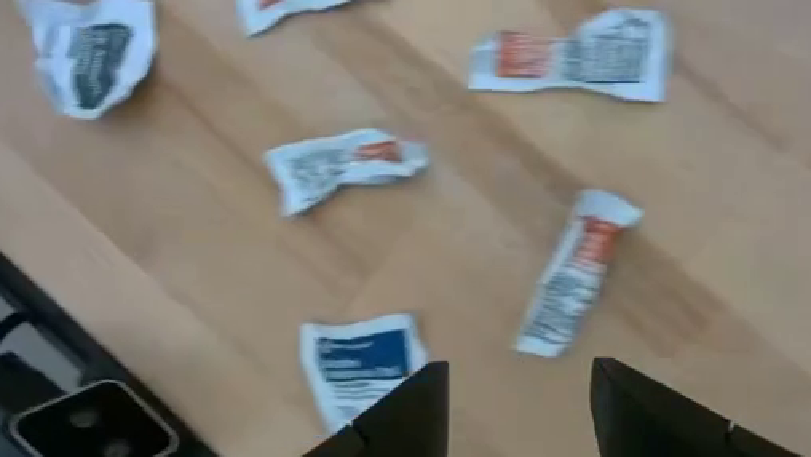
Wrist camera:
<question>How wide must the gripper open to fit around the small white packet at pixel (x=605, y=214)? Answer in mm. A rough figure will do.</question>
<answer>18</answer>
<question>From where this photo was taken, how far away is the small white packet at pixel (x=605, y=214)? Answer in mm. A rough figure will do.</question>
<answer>168</answer>
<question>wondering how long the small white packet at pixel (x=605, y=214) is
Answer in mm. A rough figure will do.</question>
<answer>58</answer>
